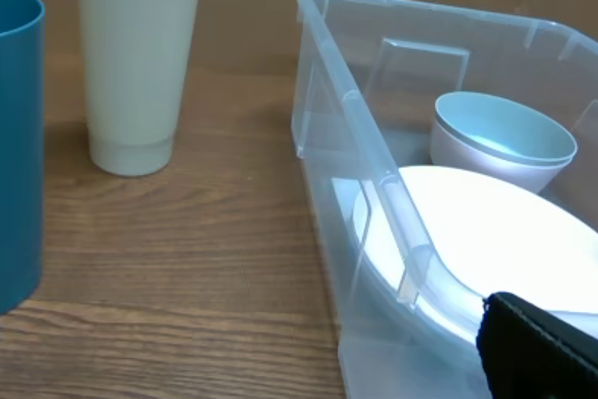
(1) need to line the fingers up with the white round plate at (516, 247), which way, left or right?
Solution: Right
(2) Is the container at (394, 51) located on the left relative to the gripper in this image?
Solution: No
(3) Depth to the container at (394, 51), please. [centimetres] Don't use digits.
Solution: Forty-nine centimetres
